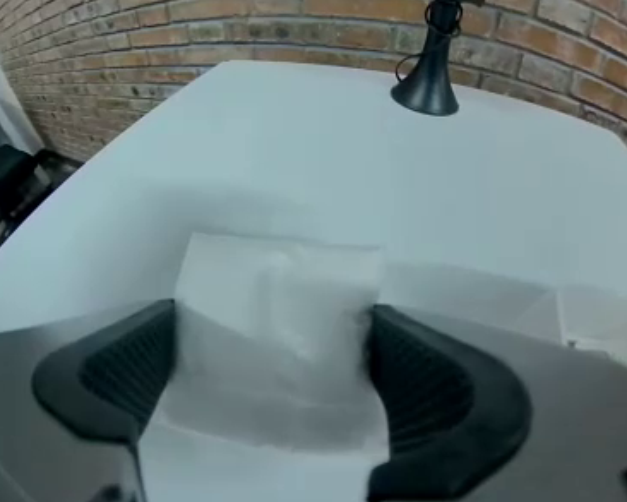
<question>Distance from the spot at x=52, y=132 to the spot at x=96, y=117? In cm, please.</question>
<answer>75.9 cm</answer>
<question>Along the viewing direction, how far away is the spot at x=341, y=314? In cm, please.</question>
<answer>9.5 cm</answer>
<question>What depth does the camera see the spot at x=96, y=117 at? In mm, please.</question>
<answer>780 mm</answer>
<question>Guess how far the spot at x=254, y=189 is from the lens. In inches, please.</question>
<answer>8.7 in</answer>
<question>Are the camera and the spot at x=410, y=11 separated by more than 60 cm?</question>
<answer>no</answer>
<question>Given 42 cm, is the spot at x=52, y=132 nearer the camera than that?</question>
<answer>no</answer>
